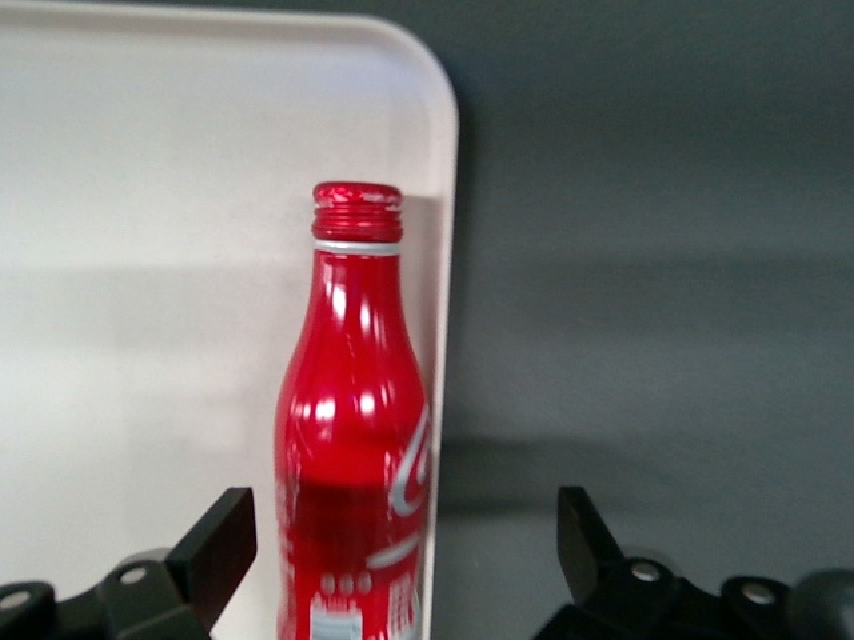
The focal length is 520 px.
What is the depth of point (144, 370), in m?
0.21
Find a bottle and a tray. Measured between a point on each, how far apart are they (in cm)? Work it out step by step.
Bottle: at (351, 414), depth ≈ 16.7 cm
Tray: at (170, 136), depth ≈ 19.8 cm
Difference across the image ≈ 12.7 cm
Depth difference = 19.8 - 16.7 = 3.1 cm
Total distance = √(difference across the image² + depth difference²) = √(12.7² + 3.1²) = 13.1 cm
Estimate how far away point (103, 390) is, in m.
0.21
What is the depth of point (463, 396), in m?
0.22
